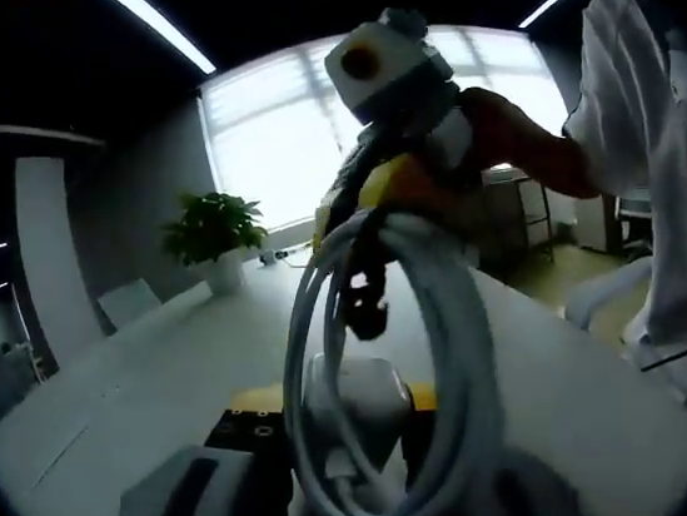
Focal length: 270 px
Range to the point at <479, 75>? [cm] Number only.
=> 196.4
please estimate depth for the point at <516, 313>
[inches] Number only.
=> 8.4
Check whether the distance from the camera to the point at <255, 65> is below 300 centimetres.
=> Yes.
